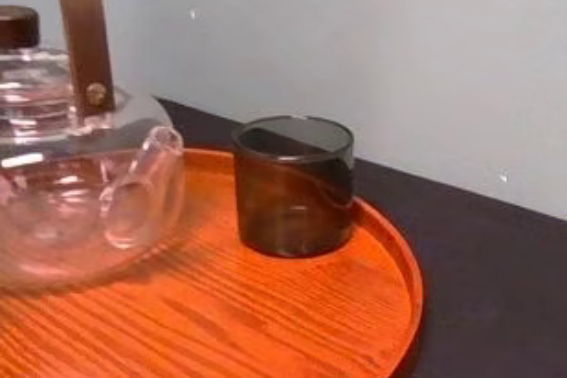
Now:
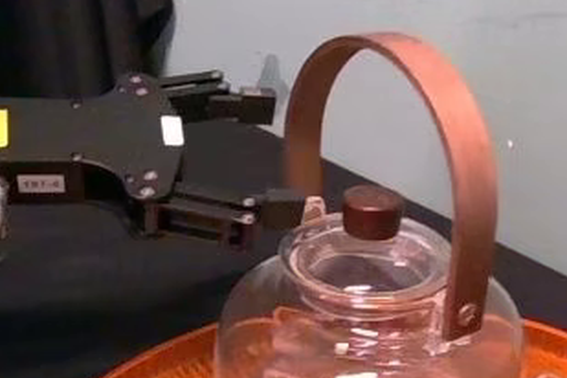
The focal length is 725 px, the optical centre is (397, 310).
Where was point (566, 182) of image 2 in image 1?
[244, 42]
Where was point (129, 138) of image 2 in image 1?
out of view
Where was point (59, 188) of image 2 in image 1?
out of view
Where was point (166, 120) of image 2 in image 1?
out of view
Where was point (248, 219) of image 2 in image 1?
out of view
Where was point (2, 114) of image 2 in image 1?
out of view
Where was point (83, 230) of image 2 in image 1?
out of view
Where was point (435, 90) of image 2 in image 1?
out of view
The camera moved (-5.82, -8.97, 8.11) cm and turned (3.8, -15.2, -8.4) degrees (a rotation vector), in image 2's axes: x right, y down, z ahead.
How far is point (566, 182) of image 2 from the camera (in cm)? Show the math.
Match in image 1: (244, 42)
Lens distortion: small
Without the rotation = (244, 42) rotated by (-3.8, 15.2, 8.4) degrees = (475, 94)
Parallax in x = 475 - 566 = -91 px
Pixels from centre = 475 - 397 = 78 px
Depth = (focal length × move right - pixels from centre × move ahead) / parallax = (725 × (-5.82) - 78 × 8.11) / (-91) = (-4219.5 - 632.58) / (-91) = -4852.08 / (-91) = 53.3 cm
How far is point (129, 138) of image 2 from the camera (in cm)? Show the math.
Match in image 1: out of view, so can't triangulate
Estimated depth ≈ 32.2 cm
